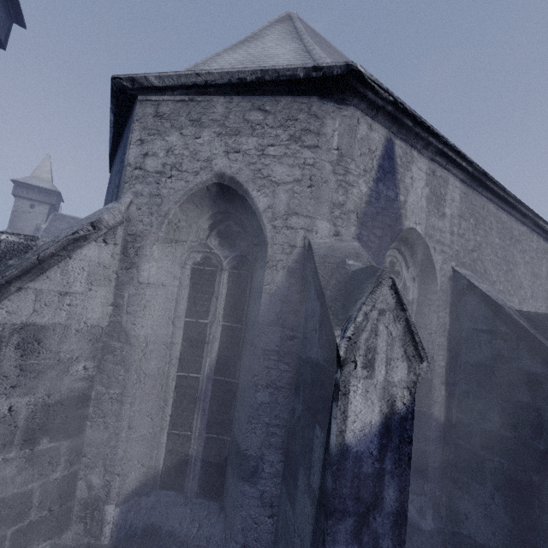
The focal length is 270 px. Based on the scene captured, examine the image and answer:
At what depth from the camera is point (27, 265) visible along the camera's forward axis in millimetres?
2529

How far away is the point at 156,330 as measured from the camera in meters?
3.15

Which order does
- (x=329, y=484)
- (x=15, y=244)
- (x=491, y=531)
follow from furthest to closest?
(x=491, y=531) → (x=15, y=244) → (x=329, y=484)

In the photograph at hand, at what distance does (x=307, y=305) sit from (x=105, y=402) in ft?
8.09

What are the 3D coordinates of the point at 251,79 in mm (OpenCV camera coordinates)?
(-258, -2215, 3115)

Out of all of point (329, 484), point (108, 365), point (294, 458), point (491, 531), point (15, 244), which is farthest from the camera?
point (491, 531)

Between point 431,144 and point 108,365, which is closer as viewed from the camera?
point 108,365

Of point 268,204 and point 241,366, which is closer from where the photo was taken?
point 268,204

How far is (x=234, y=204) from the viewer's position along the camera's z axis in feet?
10.8

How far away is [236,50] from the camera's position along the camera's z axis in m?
4.77

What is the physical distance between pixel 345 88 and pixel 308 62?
4.57 feet

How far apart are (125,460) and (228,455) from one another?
3.56 feet

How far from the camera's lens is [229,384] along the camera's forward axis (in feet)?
10.8

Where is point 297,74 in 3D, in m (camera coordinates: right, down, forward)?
(0.26, -2.19, 3.00)

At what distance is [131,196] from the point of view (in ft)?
10.7

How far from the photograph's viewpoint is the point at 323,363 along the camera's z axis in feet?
6.59

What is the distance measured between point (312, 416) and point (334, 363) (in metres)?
0.57

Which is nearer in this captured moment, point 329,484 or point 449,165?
point 329,484

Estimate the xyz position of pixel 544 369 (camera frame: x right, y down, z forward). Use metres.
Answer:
(3.21, 1.14, 3.26)

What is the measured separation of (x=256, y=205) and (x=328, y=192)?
0.81m

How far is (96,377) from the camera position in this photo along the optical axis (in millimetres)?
3059

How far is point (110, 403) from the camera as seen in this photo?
2988mm

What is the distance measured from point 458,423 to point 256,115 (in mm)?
4876
